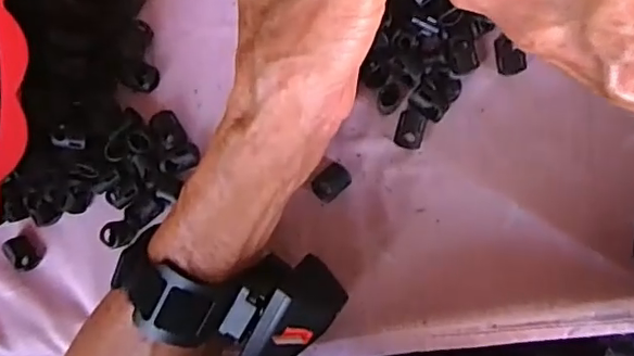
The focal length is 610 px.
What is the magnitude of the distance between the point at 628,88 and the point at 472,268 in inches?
5.00

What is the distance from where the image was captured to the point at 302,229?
0.321 m

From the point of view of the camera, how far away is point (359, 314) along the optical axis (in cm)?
32.3

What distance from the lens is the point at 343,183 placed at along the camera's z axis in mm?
316

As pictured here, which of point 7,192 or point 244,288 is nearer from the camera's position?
point 244,288

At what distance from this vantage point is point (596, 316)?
0.328 meters

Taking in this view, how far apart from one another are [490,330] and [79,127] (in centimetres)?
24.5

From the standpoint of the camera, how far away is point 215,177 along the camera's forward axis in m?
0.236

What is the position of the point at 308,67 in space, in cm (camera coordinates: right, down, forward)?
(-0.3, -3.8, 21.0)

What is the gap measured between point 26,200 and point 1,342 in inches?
3.35

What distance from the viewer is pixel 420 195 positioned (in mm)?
316

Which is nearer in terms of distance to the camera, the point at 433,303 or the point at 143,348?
the point at 143,348

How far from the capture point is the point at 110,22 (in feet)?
1.050

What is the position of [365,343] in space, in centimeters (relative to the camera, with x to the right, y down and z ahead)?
(2.8, 9.7, 35.5)

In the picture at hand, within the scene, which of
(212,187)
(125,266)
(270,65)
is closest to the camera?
(270,65)

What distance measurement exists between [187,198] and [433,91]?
5.24 inches

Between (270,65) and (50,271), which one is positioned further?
(50,271)

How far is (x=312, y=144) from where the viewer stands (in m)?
0.238

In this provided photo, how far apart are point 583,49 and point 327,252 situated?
16.4 centimetres

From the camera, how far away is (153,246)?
263 millimetres

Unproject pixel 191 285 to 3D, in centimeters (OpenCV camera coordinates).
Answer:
(-5.4, 4.7, 26.3)

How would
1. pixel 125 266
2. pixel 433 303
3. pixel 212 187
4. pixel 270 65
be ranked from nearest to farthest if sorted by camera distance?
pixel 270 65 → pixel 212 187 → pixel 125 266 → pixel 433 303

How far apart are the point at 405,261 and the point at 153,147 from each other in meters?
0.145
